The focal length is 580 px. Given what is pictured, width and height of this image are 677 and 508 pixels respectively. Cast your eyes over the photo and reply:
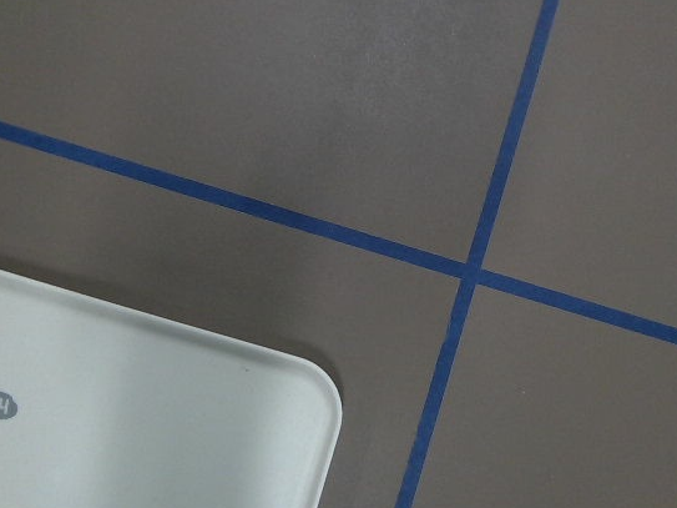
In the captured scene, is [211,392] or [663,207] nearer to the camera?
[211,392]

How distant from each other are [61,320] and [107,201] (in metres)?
0.08

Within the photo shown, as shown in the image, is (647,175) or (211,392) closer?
(211,392)

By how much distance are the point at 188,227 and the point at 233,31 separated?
0.420 feet

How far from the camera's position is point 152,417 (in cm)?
35.0

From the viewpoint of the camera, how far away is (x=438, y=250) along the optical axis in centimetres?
36.7

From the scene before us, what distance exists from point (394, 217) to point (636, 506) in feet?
0.79

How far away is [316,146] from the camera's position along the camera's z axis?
366 millimetres

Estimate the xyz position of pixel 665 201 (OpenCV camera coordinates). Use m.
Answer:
(0.213, -0.034, 0.376)

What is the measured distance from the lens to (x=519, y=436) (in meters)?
0.36

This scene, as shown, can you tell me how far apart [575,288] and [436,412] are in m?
0.12

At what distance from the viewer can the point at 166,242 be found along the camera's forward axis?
14.11 inches

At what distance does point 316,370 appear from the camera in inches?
13.80

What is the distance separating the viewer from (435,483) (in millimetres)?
359

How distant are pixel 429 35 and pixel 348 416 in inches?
9.79

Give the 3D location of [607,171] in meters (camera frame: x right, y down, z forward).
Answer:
(0.175, -0.053, 0.375)

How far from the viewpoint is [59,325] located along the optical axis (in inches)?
13.76

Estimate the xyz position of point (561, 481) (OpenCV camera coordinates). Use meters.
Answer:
(0.141, 0.144, 0.363)

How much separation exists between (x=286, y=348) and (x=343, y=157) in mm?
126

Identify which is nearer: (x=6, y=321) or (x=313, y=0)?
(x=6, y=321)

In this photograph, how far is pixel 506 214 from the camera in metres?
0.37
